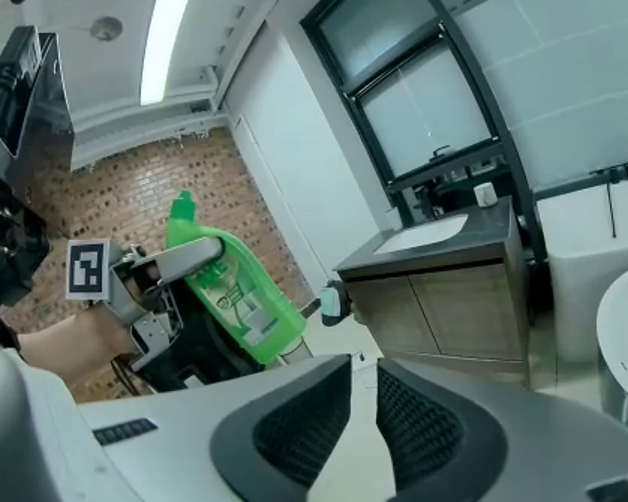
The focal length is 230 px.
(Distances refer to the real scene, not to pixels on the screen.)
What's the distance between the spot at pixel 174,176 and the spot at pixel 168,212? Tell me briefly.
Answer: I get 0.37 meters.
How much distance separates the camera from the spot at pixel 435,78? Tell me briefly.
Answer: Maybe 1.08 meters.
Is the gap between the camera and the spot at pixel 219,57 smaller than 3 meters? Yes or no?
Answer: Yes.
Estimate how far from the lens the spot at pixel 168,212 is. Tell me briefly.
Answer: Close to 2.05 meters.
The spot at pixel 288,158 — depth? Tell me briefly.
Answer: Around 1.96 meters.
Distance of the spot at pixel 174,176 from the lens? Tell me briefly.
Answer: Close to 2.11 meters.
